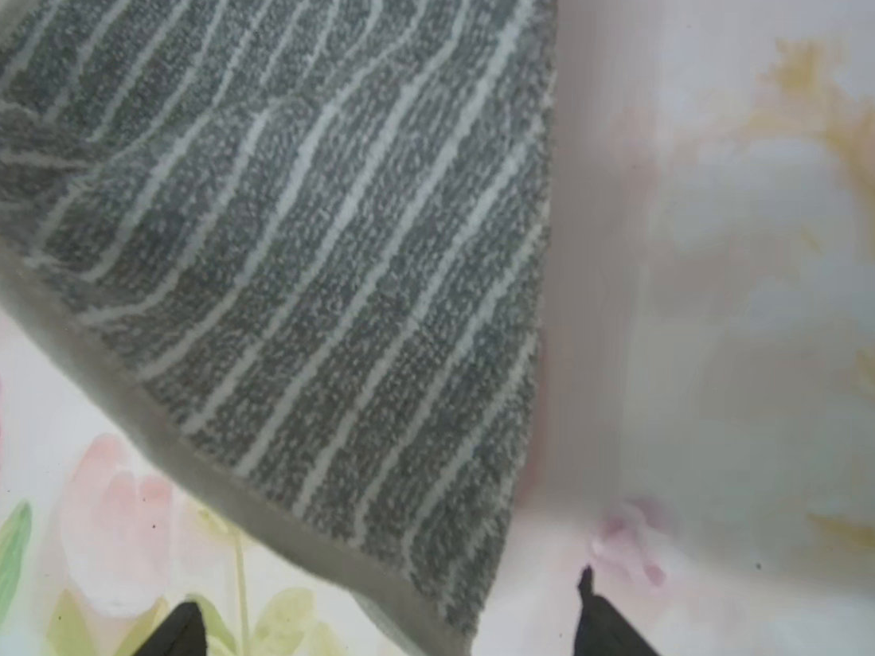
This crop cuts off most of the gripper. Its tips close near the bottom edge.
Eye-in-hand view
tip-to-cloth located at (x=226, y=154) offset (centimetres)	4.9 left; 6.0 up; 10.2 forward
